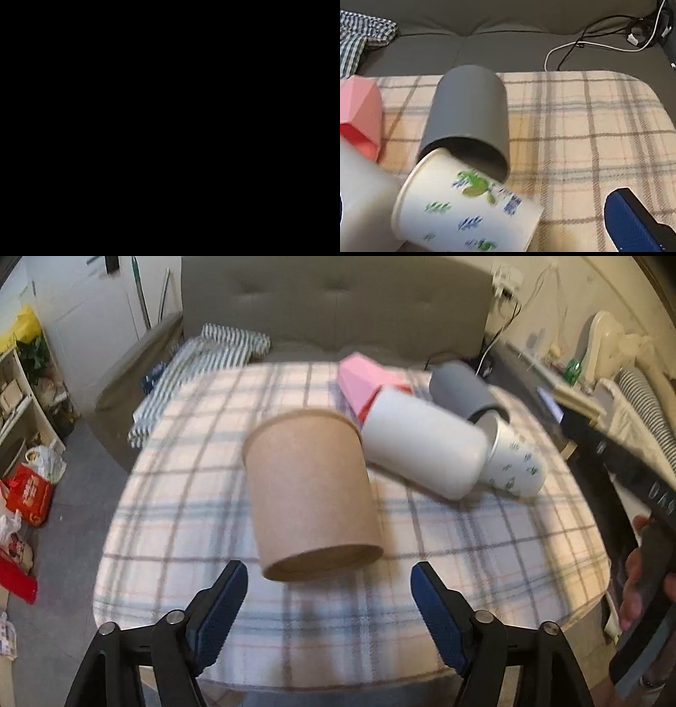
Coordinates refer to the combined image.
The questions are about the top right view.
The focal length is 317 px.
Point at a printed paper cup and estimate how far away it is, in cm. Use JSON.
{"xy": [469, 216], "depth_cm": 17.4}
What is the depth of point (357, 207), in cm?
17.6
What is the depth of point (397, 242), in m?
0.198
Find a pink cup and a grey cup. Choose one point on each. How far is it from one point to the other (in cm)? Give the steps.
Pink cup: pixel (353, 112), depth ≈ 26.1 cm
Grey cup: pixel (469, 112), depth ≈ 23.4 cm
Gap in the image plane ≈ 10.2 cm
Depth gap = 26.1 - 23.4 = 2.7 cm
Distance = √(gap in the image plane² + depth gap²) = √(10.2² + 2.7²) = 10.6 cm
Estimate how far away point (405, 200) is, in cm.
18.2
